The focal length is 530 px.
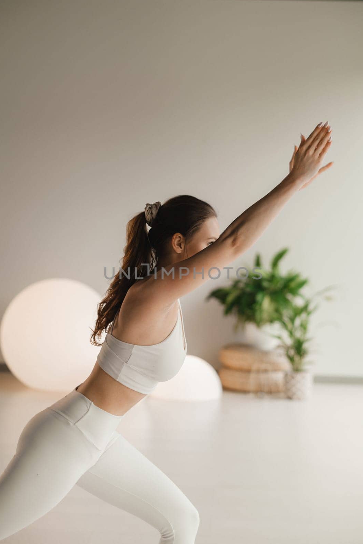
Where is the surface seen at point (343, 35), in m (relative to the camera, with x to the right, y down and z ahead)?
(1.34, -1.95, 4.38)

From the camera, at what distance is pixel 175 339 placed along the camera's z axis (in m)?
1.30

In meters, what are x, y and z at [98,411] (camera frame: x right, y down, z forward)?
(-0.20, 0.33, 1.26)

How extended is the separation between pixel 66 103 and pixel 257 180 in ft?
5.74

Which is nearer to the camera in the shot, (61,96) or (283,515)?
(283,515)

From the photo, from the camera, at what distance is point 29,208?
4.54 meters

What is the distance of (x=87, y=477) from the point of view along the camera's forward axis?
1.35 metres

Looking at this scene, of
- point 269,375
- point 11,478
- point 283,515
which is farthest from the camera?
point 269,375

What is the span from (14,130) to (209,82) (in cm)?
170

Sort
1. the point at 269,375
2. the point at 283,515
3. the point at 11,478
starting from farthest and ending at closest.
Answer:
the point at 269,375 > the point at 283,515 > the point at 11,478

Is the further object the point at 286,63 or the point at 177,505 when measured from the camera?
the point at 286,63

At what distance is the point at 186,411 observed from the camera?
3.50 metres

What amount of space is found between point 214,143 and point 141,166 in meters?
0.65

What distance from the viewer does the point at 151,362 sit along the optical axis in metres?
1.28

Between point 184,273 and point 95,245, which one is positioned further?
point 95,245

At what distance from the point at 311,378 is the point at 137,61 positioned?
2955 mm

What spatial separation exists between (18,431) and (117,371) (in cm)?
203

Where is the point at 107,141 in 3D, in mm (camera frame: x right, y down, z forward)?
(-626, -1116, 4511)

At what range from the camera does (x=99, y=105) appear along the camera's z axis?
4499 mm

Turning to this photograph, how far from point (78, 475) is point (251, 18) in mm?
4185

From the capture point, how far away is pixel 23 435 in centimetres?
122

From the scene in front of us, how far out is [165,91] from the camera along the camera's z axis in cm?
446

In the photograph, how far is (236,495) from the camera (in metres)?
2.28
